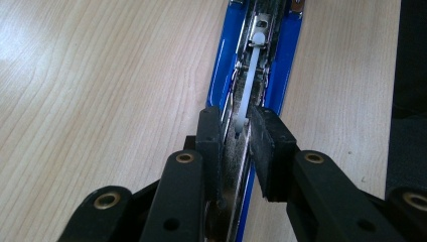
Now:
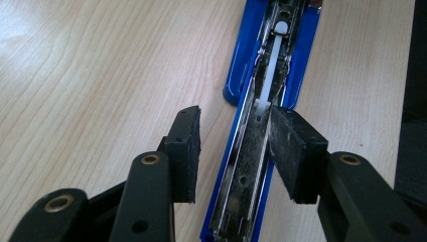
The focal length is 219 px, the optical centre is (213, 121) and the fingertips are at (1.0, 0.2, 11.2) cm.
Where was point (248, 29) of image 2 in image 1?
[228, 41]
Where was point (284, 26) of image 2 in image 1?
[262, 37]
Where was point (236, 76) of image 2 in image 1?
[217, 88]
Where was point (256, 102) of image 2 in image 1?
[234, 119]
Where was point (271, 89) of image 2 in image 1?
[249, 103]
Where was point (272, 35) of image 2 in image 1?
[250, 47]
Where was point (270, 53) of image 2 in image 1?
[248, 66]
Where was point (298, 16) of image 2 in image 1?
[277, 25]
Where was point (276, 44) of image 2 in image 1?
[254, 56]
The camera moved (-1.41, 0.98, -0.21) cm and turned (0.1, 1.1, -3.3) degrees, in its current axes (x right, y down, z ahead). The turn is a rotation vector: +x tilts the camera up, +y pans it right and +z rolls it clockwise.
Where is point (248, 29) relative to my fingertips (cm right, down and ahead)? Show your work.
In image 1: (228, 41)
Lens distortion: small
Without the rotation = (228, 41) rotated by (-0.1, -1.1, 3.3) degrees = (228, 42)
Shift in x = 228 - 248 = -20 px
Pixels from centre = 228 - 213 = 15 px
Depth = (focal length * move right - pixels from centre * move ahead) / shift = (219 * (-1.41) - 15 * (-0.21)) / (-20) = (-308.79 - (-3.15)) / (-20) = -305.64 / (-20) = 15.3 cm
Right of the camera = (x - centre x) * depth / focal length = (248 - 213) * 15.3 / 219 = 2.4 cm
Down from the camera = (y - centre y) * depth / focal length = (29 - 121) * 15.3 / 219 = -6.4 cm
From the fingertips = (right, down, depth) - fingertips = (2.4, -6.4, 15.3) - (1.0, 0.2, 11.2) = (1.4, -6.6, 4.1) cm
Is that point where the fingertips would close? no
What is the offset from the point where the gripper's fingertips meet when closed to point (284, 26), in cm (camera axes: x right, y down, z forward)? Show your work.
In image 1: (262, 37)
Lens distortion: small
Without the rotation = (262, 37) rotated by (-0.1, -1.1, 3.3) degrees = (262, 41)
Shift in x = 262 - 284 = -22 px
Pixels from centre = 262 - 213 = 49 px
Depth = (focal length * move right - pixels from centre * move ahead) / shift = (219 * (-1.41) - 49 * (-0.21)) / (-22) = (-308.79 - (-10.29)) / (-22) = -298.5 / (-22) = 13.6 cm
Right of the camera = (x - centre x) * depth / focal length = (284 - 213) * 13.6 / 219 = 4.4 cm
Down from the camera = (y - centre y) * depth / focal length = (26 - 121) * 13.6 / 219 = -5.9 cm
From the fingertips = (right, down, depth) - fingertips = (4.4, -5.9, 13.6) - (1.0, 0.2, 11.2) = (3.4, -6.1, 2.4) cm
Is that point where the fingertips would close? no
